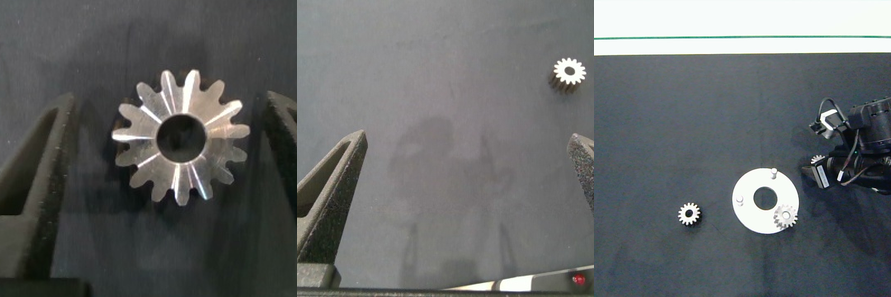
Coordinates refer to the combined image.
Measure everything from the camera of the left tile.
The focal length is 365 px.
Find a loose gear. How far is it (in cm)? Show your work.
Location: (178, 137)
Endpoints: (172, 189), (191, 70)
Apparent size = √((191 - 172)² + (189 - 70)²) = 121 px
True size ≈ 3.8 cm
Depth = focal length × true size / apparent size = 365 × 3.8 / 121 = 11.5 cm
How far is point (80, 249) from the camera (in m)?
0.141
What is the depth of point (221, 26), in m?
0.130
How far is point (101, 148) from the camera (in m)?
0.136
